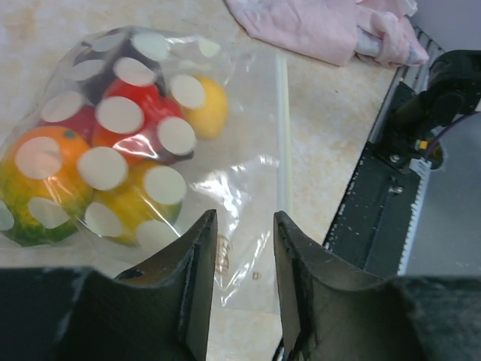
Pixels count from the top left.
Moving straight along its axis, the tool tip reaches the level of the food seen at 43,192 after 31 millimetres.
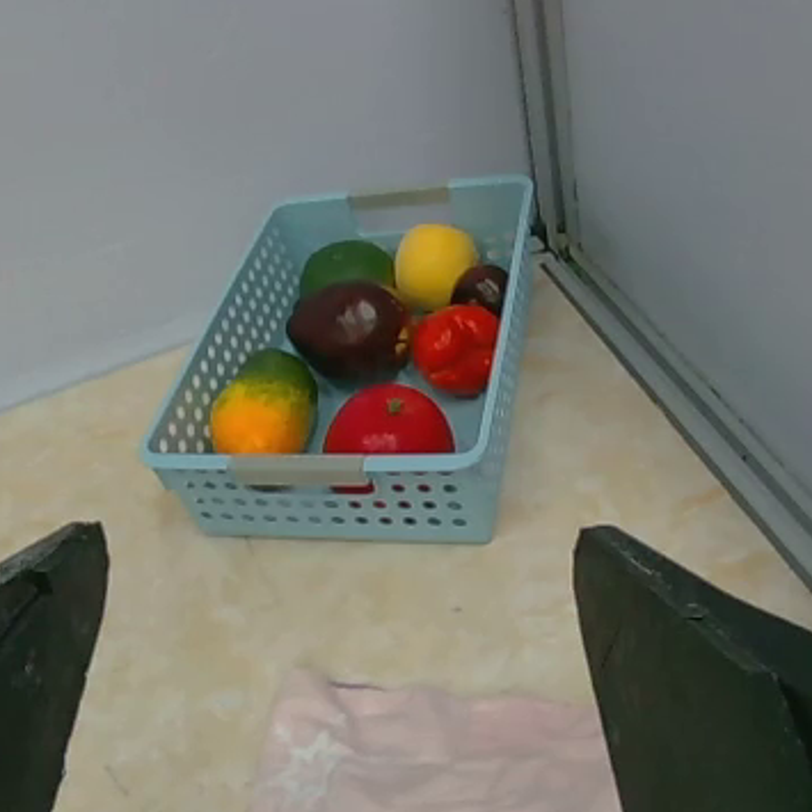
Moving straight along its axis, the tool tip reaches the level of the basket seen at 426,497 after 206 millimetres.
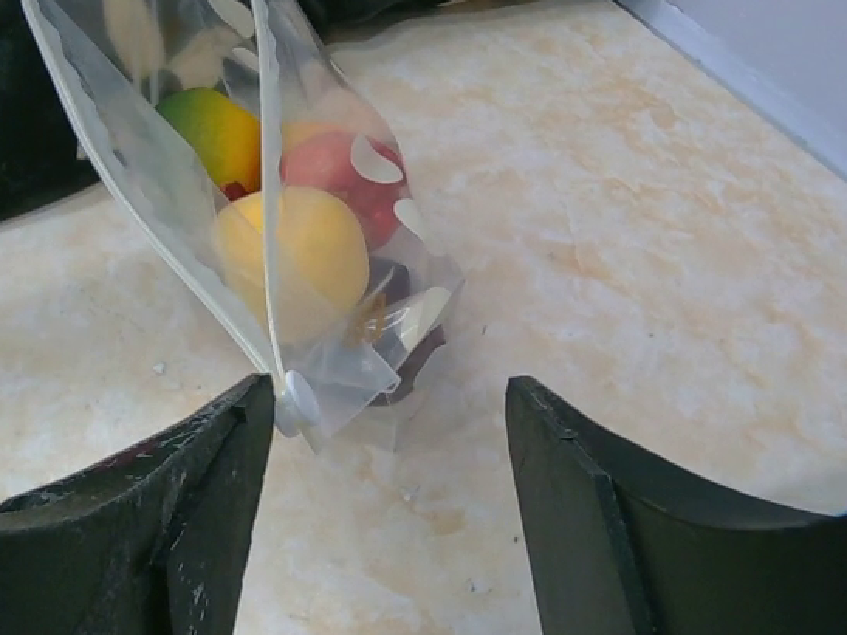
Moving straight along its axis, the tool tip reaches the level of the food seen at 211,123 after 166 millimetres.
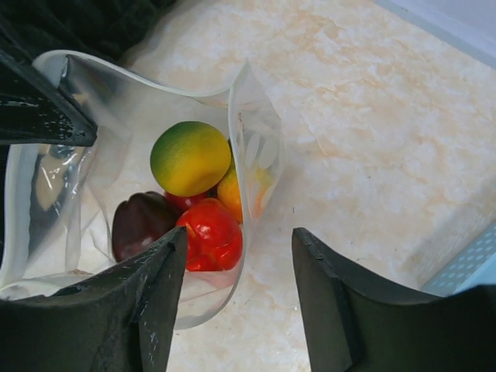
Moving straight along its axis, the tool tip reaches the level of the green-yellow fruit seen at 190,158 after 113 millimetres.
